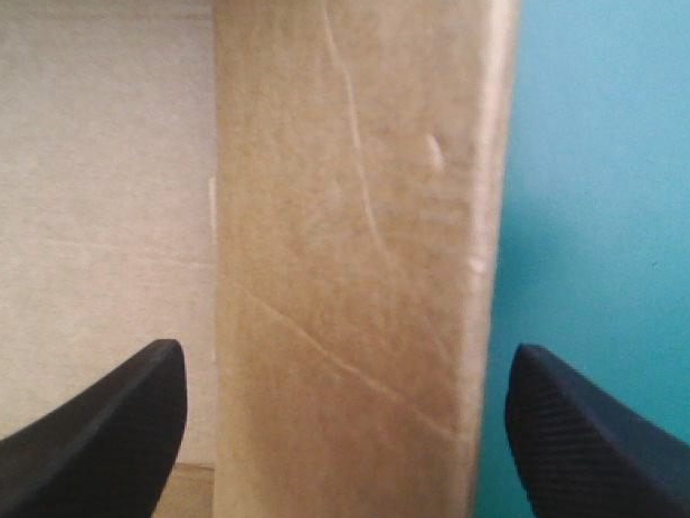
the surface at column 504, row 309 camera distance: 187 mm
the surface at column 563, row 399 distance from lens: 98 mm
viewer distance to the surface at column 7, row 411: 228 mm
viewer distance to the surface at column 159, row 314: 205 mm
camera depth of the surface at column 85, row 314: 208 mm
the surface at column 502, row 427 depth: 199 mm
est. distance the surface at column 113, row 345 to the surface at column 502, row 427: 146 mm
